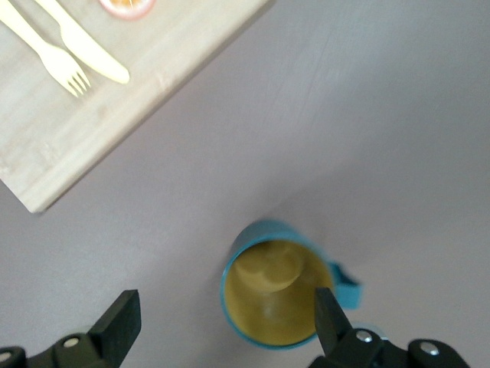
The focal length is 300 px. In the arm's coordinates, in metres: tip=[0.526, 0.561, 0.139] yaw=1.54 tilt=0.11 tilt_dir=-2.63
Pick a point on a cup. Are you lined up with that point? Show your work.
Cup: at (274, 271)
Spot straight below the gripper: (238, 254)
Offset right in the picture ≈ 0.031 m
Offset up in the picture ≈ -0.030 m
Picture right, in the arm's axes = (cos(yaw), sin(yaw)) = (cos(1.54), sin(1.54)) = (0.031, 1.000)
Picture up, in the arm's axes = (-sin(yaw), cos(yaw)) = (-1.000, 0.031)
Move = offset right · picture right + offset up · picture up = 0.031 · (0.031, 1.000) + (-0.030) · (-1.000, 0.031) = (0.031, 0.030) m
Goal = tip + move = (0.526, 0.561) + (0.031, 0.030) = (0.557, 0.591) m
Distance to move = √(0.031² + 0.030²) = 0.043 m
Lined up (within 0.02 m)? 0.043 ≥ 0.02, so no
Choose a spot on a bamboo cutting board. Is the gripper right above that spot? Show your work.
Bamboo cutting board: at (55, 133)
Spot straight below the gripper: (238, 254)
Offset right in the picture ≈ -0.177 m
Offset up in the picture ≈ 0.110 m
Picture right, in the arm's axes = (cos(yaw), sin(yaw)) = (cos(1.54), sin(1.54)) = (0.031, 1.000)
Picture up, in the arm's axes = (-sin(yaw), cos(yaw)) = (-1.000, 0.031)
Move = offset right · picture right + offset up · picture up = -0.177 · (0.031, 1.000) + 0.110 · (-1.000, 0.031) = (-0.115, -0.174) m
Goal = tip + move = (0.526, 0.561) + (-0.115, -0.174) = (0.411, 0.387) m
Distance to move = √((-0.115)² + (-0.174)²) = 0.209 m
Lined up (within 0.02 m)? 0.209 ≥ 0.02, so no
